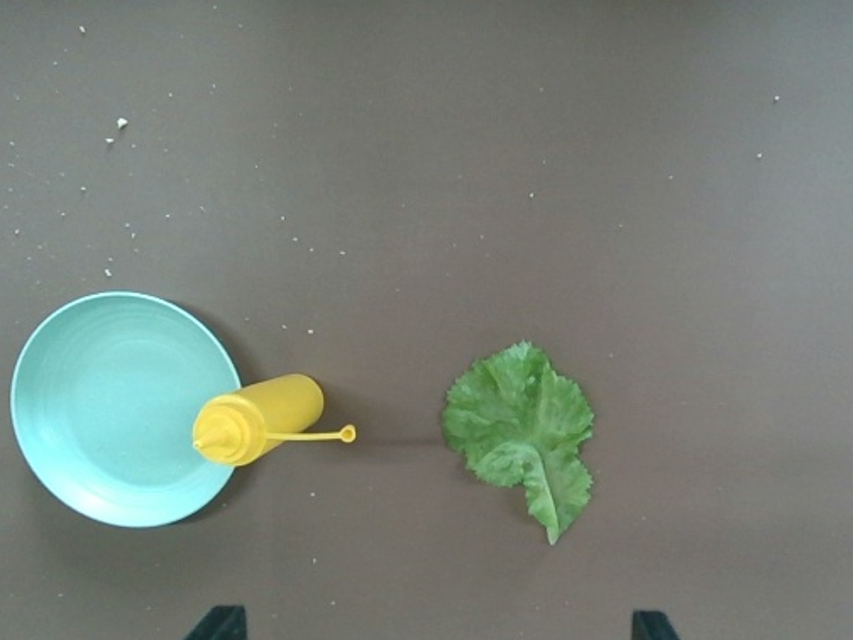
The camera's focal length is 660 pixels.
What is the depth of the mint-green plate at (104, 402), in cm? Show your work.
Physical span: about 19.9 cm
Edges: (113, 526), (132, 293)
Apparent span = sqrt((132 - 113)^2 + (526 - 293)^2) = 234 px
Depth = focal length * physical span / apparent span = 660 * 19.9 / 234 = 56.1 cm
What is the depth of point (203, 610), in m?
0.589
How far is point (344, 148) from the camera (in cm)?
53.2
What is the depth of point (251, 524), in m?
0.577
